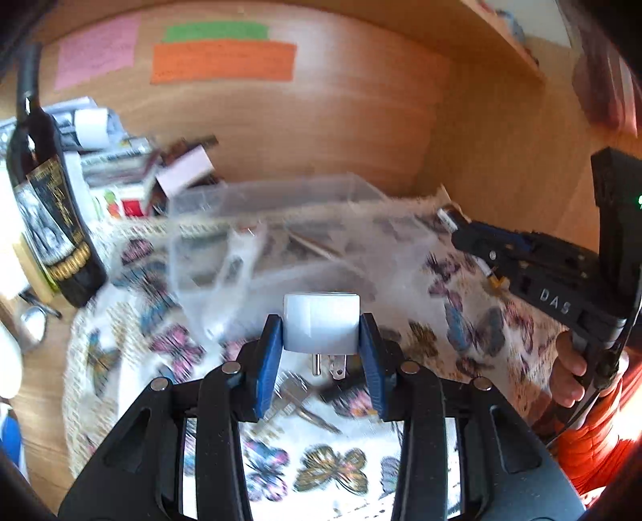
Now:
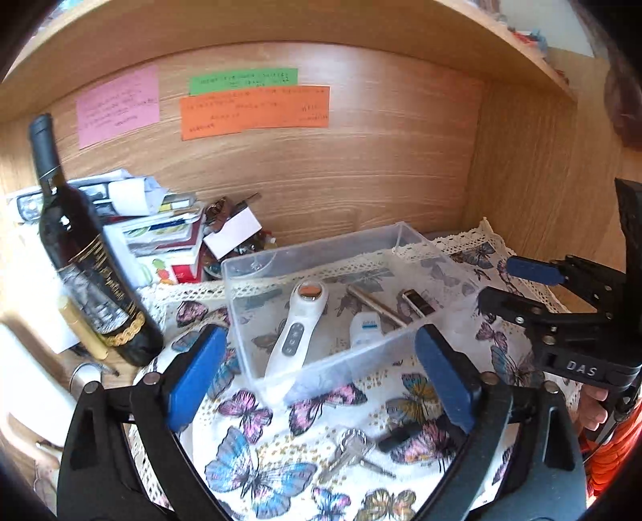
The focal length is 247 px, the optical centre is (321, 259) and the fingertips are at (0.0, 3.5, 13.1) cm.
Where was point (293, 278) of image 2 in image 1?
[239, 220]
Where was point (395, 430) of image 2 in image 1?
[338, 379]
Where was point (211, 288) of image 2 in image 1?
[157, 224]
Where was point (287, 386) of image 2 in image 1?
[223, 322]
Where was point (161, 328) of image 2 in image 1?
[106, 268]
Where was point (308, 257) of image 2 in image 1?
[256, 200]
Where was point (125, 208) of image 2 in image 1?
[87, 139]
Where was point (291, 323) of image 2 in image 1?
[229, 257]
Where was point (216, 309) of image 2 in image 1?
[160, 247]
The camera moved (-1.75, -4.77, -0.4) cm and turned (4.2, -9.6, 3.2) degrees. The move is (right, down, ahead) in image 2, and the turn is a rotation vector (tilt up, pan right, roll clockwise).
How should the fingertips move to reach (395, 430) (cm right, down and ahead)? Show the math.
In image 1: (338, 379)
Lens distortion: too large to triangulate
Estimated depth ≈ 18.0 cm
Right of the camera ≈ 6.8 cm
Down from the camera ≈ 15.9 cm
Offset = (right, down, depth) − fingertips = (6.8, 15.9, 18.0) − (0.0, 3.5, 13.1) = (6.8, 12.4, 4.9) cm
Between the fingers? no
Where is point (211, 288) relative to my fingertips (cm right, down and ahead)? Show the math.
In image 1: (157, 224)
Lens distortion: too large to triangulate
Estimated depth ≈ 28.5 cm
Right of the camera ≈ -13.6 cm
Down from the camera ≈ 3.6 cm
Offset = (right, down, depth) − fingertips = (-13.6, 3.6, 28.5) − (0.0, 3.5, 13.1) = (-13.6, 0.1, 15.4) cm
Between the fingers? no
